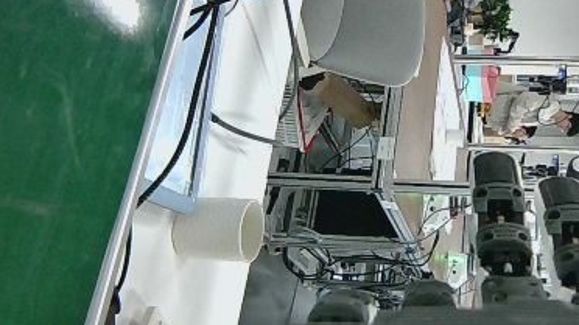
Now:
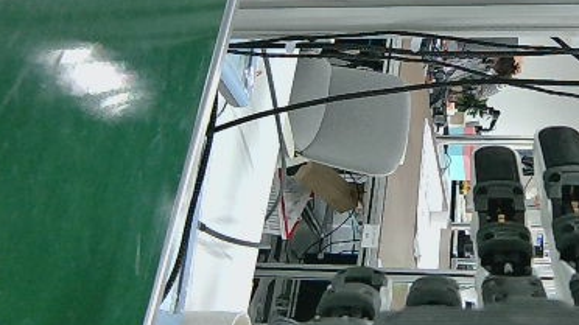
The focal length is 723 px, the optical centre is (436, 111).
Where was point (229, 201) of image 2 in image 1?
[243, 98]
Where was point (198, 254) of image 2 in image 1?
[211, 145]
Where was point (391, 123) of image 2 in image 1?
[406, 35]
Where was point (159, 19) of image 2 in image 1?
out of view
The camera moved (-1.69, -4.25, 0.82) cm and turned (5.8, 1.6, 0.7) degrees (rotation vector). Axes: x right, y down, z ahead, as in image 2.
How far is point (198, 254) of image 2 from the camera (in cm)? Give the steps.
Same point in image 1: (211, 145)
Lens distortion: small
With the camera's turn undone = (211, 145) rotated by (-5.8, -1.6, -0.7) degrees = (187, 223)
Disparity in y = 223 − 254 = -31 px
Pixels from centre = 223 − 111 = 112 px
Depth = (focal length × move down − pixels from centre × move ahead) ÷ disparity = (723 × (-4.25) − 112 × 0.82) ÷ (-31) = (-3072.75 − 91.84) ÷ (-31) = -3164.59 ÷ (-31) = 102.1 cm
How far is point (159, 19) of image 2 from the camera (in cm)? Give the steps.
Same point in image 1: out of view, so can't triangulate
Depth ≈ 33.5 cm
